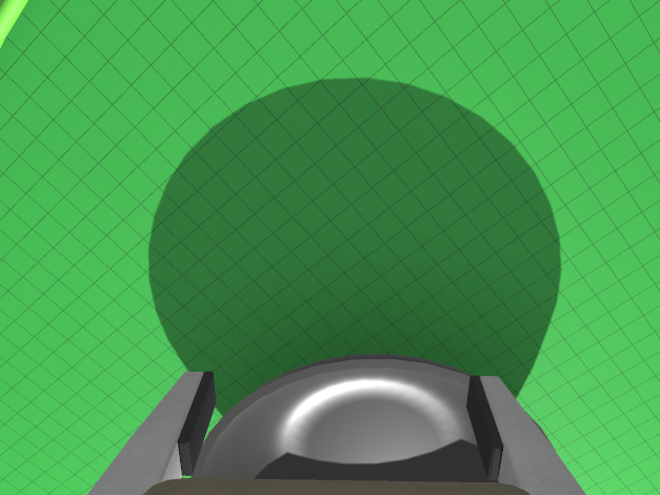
Is the spot at (253, 277) leftward or rightward of the gripper? Left.
From fingertips to the spot at (2, 331), what's the distance? No need to be exact. Spell it out. Thirteen centimetres.
How much left-right adjustment before the fingers are lined up with the spot at (631, 170)? No need to be exact. Spell it out. Right eight centimetres.
How far away along the pointing direction is the spot at (631, 170) from the gripper fingertips? No need to be exact. Spell it out. Five centimetres.
I'm the arm. In my wrist camera, how far is the spot at (631, 170) above or below where I'm pointing? No need to be exact. Spell it out. Up four centimetres.
how far ahead along the gripper direction is the spot at (253, 277)
No need to be exact. Spell it out. Five centimetres.
